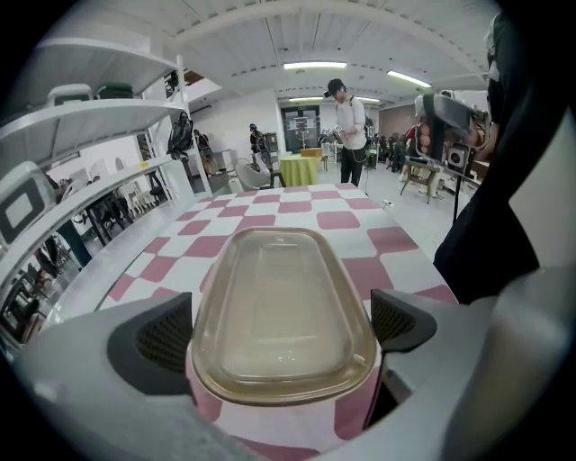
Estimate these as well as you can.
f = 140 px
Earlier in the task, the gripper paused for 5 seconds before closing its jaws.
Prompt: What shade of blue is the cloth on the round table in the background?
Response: It's yellow-green, not blue.

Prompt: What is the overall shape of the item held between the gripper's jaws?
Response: It is a rectangle with rounded corners.

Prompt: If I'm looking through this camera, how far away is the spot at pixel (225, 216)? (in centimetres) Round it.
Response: 38

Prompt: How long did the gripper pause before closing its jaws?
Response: The gripper paused for 5 seconds.

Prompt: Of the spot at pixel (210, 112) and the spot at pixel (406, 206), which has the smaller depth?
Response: spot at pixel (406, 206)

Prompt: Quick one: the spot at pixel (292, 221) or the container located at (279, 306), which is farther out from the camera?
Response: spot at pixel (292, 221)

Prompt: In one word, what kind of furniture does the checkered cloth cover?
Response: Table

